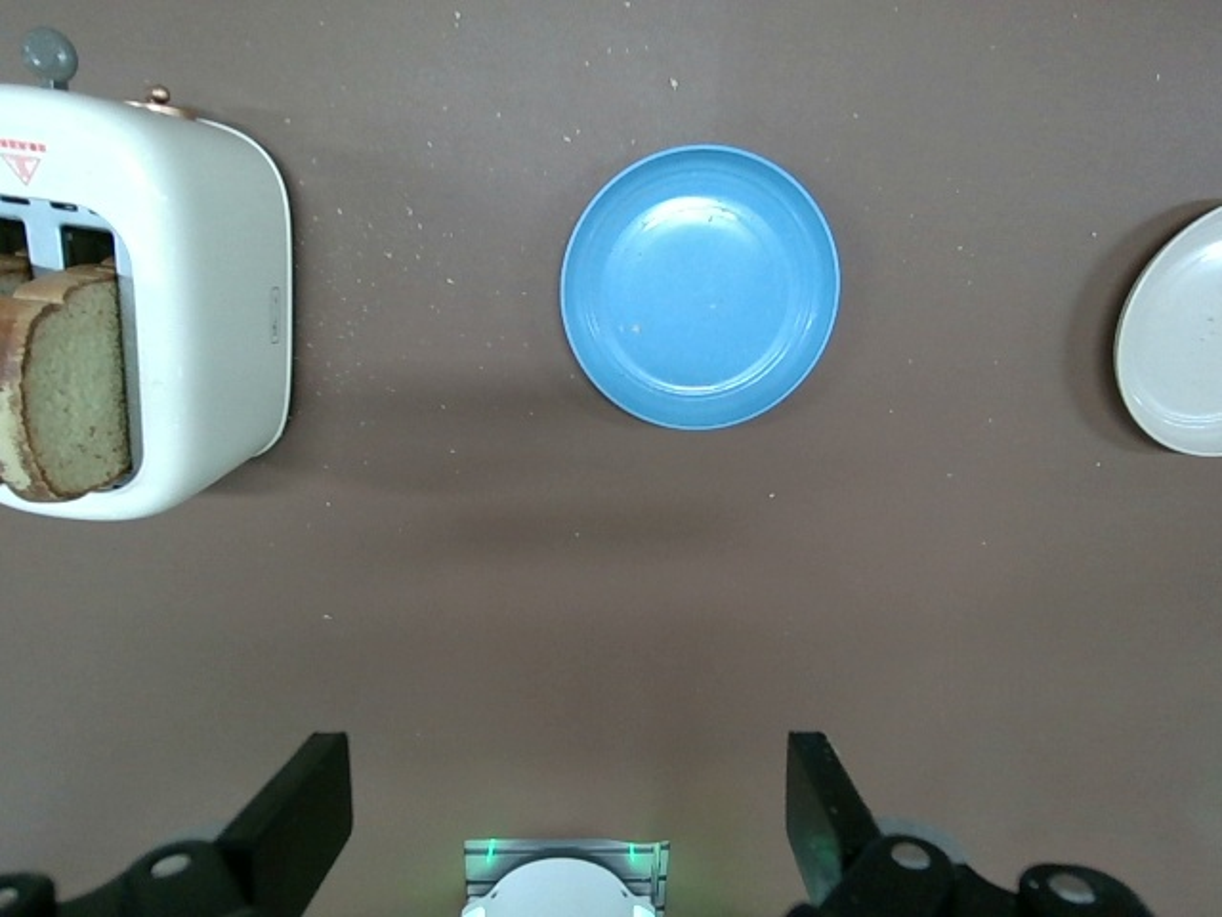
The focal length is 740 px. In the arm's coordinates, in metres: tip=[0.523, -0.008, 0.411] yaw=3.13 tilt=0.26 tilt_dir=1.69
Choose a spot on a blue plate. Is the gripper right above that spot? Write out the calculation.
Blue plate: pixel (701, 268)
Going straight down, the gripper lands at: (582, 369)
Gap right in the image: about 0.089 m
Gap up in the image: about 0.067 m
Image right, in the arm's axes = (cos(yaw), sin(yaw)) = (cos(3.13), sin(3.13)) = (-1.000, 0.012)
Image up, in the arm's axes = (-sin(yaw), cos(yaw)) = (-0.012, -1.000)
Move = gap right * image right + gap up * image up = 0.089 * (-1.000, 0.012) + 0.067 * (-0.012, -1.000) = (-0.090, -0.066) m
Target = tip + move = (0.523, -0.008) + (-0.090, -0.066) = (0.433, -0.074) m
Length of the move = sqrt((-0.090)^2 + (-0.066)^2) = 0.112 m
Lined up (within 0.02 m)? 0.112 >= 0.02, so no
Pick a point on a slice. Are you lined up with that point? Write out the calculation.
Slice: pixel (65, 447)
Going straight down, the gripper lands at: (582, 369)
Gap right in the image: about -0.245 m
Gap up in the image: about 0.009 m (as if seen from straight overhead; perspective puts the point's pixel below the landing spot)
Image right, in the arm's axes = (cos(yaw), sin(yaw)) = (cos(3.13), sin(3.13)) = (-1.000, 0.012)
Image up, in the arm's axes = (-sin(yaw), cos(yaw)) = (-0.012, -1.000)
Move = gap right * image right + gap up * image up = -0.245 * (-1.000, 0.012) + 0.009 * (-0.012, -1.000) = (0.245, -0.012) m
Target = tip + move = (0.523, -0.008) + (0.245, -0.012) = (0.768, -0.020) m
Length of the move = sqrt(0.245^2 + (-0.012)^2) = 0.245 m
Lined up (within 0.02 m)? 0.245 >= 0.02, so no
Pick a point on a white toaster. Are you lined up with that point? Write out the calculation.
White toaster: pixel (167, 190)
Going straight down, the gripper lands at: (582, 369)
Gap right in the image: about -0.202 m
Gap up in the image: about 0.126 m
Image right, in the arm's axes = (cos(yaw), sin(yaw)) = (cos(3.13), sin(3.13)) = (-1.000, 0.012)
Image up, in the arm's axes = (-sin(yaw), cos(yaw)) = (-0.012, -1.000)
Move = gap right * image right + gap up * image up = -0.202 * (-1.000, 0.012) + 0.126 * (-0.012, -1.000) = (0.200, -0.128) m
Target = tip + move = (0.523, -0.008) + (0.200, -0.128) = (0.723, -0.136) m
Length of the move = sqrt(0.200^2 + (-0.128)^2) = 0.237 m
Lined up (within 0.02 m)? 0.237 >= 0.02, so no
